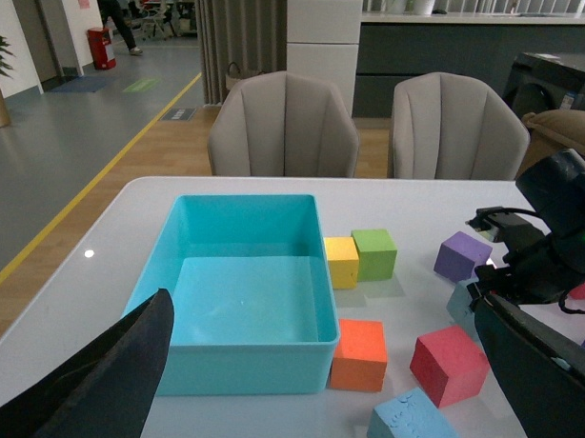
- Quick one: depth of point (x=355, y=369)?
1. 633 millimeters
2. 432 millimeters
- 2
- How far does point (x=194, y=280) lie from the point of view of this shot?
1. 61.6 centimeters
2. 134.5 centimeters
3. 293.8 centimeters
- 1
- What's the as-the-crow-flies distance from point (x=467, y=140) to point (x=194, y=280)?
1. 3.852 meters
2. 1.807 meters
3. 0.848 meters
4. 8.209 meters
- 3
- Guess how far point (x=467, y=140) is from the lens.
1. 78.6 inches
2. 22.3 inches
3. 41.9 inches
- 3
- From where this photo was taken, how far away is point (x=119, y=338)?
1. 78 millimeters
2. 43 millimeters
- 1
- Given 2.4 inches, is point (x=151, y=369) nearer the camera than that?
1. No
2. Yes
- 1
